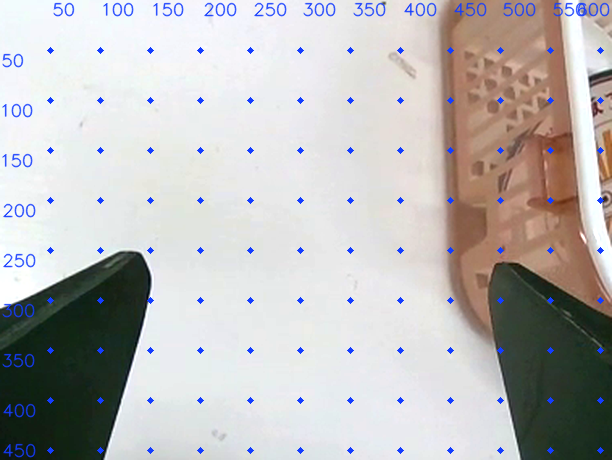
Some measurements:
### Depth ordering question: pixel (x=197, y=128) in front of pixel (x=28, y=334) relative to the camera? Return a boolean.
false

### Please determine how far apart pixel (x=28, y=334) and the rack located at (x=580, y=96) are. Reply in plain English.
About 36.8 cm.

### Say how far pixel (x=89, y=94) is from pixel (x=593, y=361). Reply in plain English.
Somewhere around 38.3 cm.

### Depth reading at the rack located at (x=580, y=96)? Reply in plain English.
Estimated at 38.2 cm.

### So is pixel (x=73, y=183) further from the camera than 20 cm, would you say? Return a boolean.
true

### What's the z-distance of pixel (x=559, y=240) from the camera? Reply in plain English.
About 38.3 cm.

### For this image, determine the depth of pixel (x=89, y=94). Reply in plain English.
Depth: 40.9 cm.

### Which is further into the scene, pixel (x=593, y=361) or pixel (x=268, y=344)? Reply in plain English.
Pixel (x=268, y=344), by depth.

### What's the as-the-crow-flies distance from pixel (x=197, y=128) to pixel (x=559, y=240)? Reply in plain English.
approx 25.0 cm

